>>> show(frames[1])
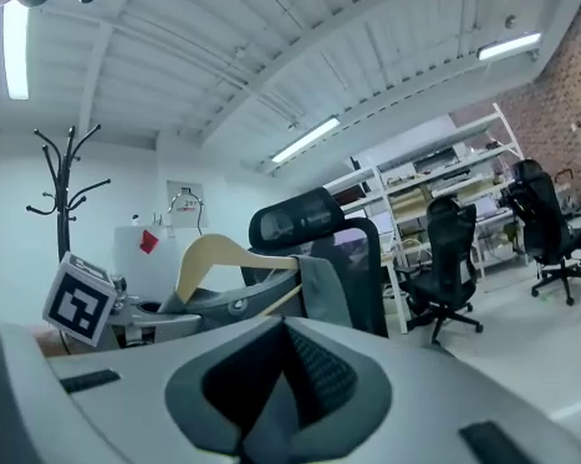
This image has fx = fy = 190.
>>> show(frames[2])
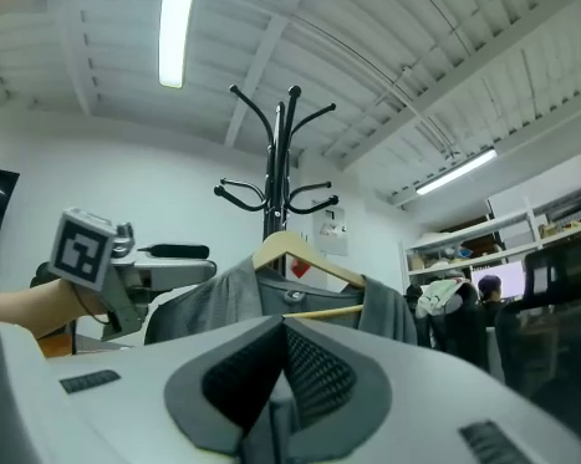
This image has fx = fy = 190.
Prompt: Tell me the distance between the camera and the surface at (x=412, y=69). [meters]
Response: 1.13 metres

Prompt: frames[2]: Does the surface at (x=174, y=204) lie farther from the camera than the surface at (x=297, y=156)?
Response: no

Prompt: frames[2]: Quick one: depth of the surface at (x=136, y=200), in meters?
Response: 1.38 metres

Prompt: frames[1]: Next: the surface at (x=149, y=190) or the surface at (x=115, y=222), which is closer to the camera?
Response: the surface at (x=115, y=222)

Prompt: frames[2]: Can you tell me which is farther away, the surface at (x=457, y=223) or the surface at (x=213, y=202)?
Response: the surface at (x=457, y=223)

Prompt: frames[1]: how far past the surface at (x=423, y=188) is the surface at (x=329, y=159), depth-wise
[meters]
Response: 1.24 metres

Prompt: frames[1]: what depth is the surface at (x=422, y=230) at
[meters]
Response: 2.18 metres

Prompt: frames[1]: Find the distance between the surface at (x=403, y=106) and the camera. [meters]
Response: 2.40 metres

